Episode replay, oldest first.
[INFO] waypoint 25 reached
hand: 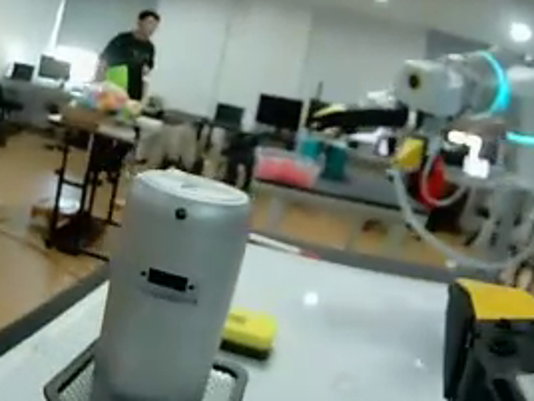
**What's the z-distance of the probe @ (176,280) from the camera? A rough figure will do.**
~143 mm

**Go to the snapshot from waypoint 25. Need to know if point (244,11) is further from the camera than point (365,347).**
Yes

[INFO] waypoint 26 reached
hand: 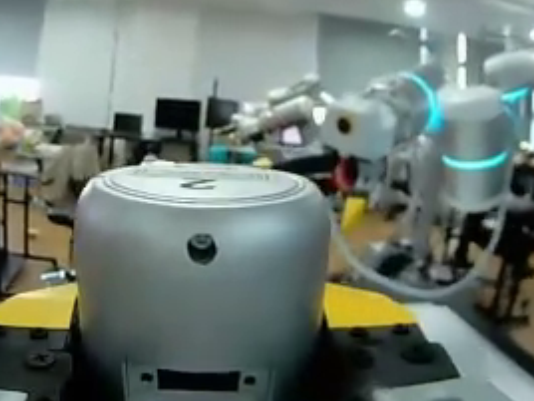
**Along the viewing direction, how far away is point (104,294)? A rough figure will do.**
~76 mm

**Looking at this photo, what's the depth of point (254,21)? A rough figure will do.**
~4837 mm

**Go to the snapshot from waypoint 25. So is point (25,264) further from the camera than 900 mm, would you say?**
Yes

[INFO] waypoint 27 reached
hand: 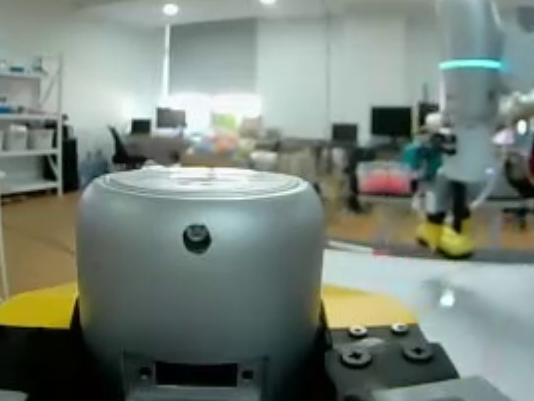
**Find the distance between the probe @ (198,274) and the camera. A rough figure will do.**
~72 mm

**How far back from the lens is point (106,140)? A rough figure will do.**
~5544 mm

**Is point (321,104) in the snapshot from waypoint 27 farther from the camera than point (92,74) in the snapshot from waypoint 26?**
Yes

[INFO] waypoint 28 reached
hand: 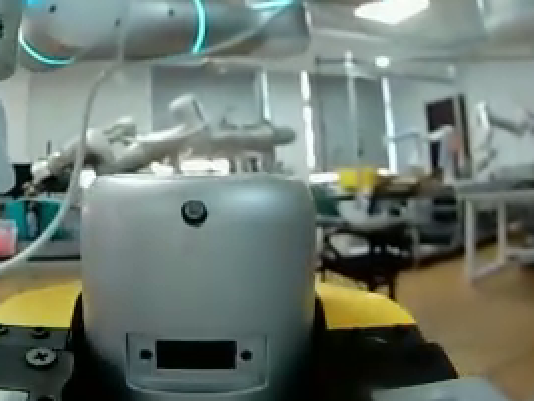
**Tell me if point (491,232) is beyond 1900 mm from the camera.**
Yes

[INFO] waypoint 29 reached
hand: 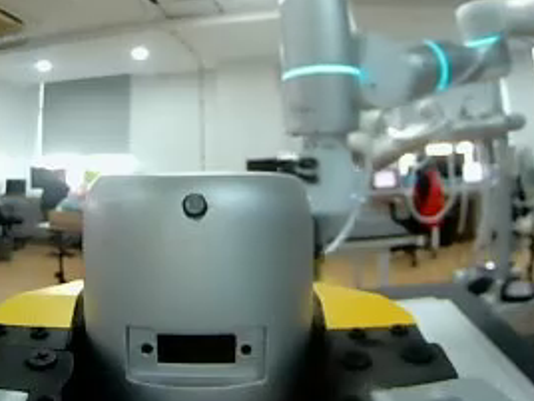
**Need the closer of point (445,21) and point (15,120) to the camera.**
Point (445,21)

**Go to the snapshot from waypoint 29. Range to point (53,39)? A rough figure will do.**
~4002 mm

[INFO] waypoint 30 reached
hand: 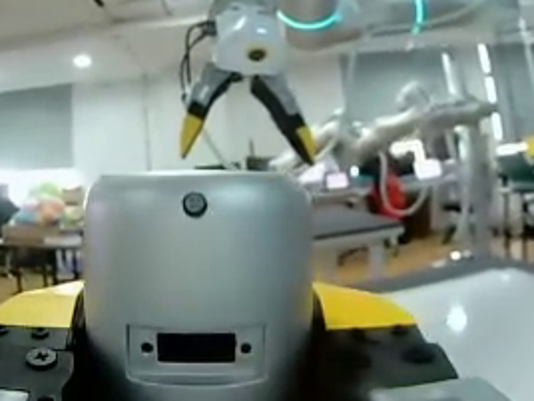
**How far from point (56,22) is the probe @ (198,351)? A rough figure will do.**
~4244 mm

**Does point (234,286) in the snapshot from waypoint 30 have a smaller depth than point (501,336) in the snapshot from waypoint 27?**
Yes

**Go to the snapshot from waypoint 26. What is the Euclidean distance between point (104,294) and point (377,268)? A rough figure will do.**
~2597 mm

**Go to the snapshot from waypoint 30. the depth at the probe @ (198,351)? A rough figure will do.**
~80 mm

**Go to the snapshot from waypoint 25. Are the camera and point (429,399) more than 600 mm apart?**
No

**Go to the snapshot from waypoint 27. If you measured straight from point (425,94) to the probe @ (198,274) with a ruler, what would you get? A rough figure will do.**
~5319 mm

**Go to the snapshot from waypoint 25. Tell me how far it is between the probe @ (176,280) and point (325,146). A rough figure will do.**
~1897 mm

